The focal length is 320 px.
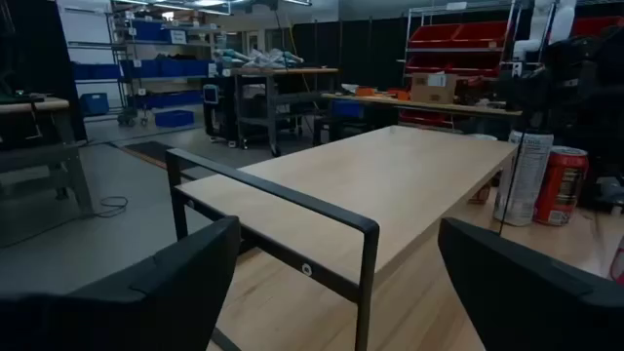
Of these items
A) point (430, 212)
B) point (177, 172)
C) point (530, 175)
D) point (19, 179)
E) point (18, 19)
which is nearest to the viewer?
point (430, 212)

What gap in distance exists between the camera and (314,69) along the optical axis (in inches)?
140.96

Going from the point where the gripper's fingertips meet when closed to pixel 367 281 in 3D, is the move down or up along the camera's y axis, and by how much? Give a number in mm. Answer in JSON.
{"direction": "down", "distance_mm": 31}

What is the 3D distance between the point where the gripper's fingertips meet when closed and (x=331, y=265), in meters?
0.067

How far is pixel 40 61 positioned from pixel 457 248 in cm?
289.6

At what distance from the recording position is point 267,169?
0.327 metres

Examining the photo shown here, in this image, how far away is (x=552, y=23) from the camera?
1.833 meters

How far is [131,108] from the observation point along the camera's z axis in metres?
4.210

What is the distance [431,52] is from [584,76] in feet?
11.448

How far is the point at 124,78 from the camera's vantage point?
398.9cm

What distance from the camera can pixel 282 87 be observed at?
364.8 centimetres

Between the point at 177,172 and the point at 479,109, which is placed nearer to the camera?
the point at 177,172

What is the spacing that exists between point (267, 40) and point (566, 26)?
345.6 centimetres

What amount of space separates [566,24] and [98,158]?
417.2 centimetres

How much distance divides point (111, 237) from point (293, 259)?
2151mm

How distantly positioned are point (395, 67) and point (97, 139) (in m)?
3.858

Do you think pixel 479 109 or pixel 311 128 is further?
pixel 311 128

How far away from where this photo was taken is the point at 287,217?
225 mm

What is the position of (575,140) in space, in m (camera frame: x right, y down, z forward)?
(0.472, -0.068, 0.562)

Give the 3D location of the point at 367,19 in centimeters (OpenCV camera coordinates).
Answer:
(64.7, -193.2, 383.1)

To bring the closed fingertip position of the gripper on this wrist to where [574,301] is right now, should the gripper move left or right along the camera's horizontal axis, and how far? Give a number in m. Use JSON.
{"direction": "right", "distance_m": 0.039}

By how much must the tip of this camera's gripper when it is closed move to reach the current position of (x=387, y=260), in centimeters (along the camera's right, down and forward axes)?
(3.1, 2.7, 6.7)

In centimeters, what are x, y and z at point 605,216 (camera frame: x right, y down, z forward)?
(50.6, 6.7, 54.2)

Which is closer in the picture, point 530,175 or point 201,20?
point 530,175

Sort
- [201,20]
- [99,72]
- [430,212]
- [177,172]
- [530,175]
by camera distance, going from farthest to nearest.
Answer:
[201,20]
[99,72]
[530,175]
[177,172]
[430,212]

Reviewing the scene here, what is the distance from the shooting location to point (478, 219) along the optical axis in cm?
53.0

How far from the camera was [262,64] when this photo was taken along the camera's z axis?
3448mm
